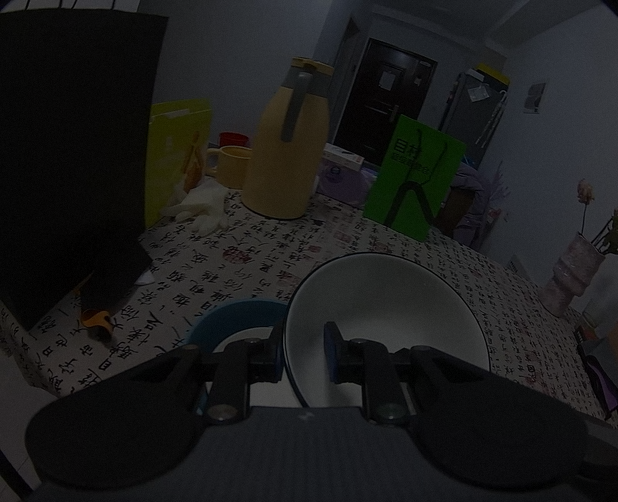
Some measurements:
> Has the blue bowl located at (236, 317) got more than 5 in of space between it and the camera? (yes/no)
yes
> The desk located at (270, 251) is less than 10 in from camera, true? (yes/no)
no
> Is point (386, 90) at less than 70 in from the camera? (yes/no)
no
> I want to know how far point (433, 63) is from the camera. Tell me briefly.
From the lens, point (433, 63) is about 143 in away.
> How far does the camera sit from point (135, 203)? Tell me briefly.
The range from the camera to point (135, 203) is 15 in.
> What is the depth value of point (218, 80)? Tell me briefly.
Point (218, 80) has a depth from the camera of 104 in.
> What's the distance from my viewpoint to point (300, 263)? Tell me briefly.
From the lens, point (300, 263) is about 19 in away.
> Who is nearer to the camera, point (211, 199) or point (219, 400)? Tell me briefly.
Between point (211, 199) and point (219, 400), the one more in the foreground is point (219, 400).
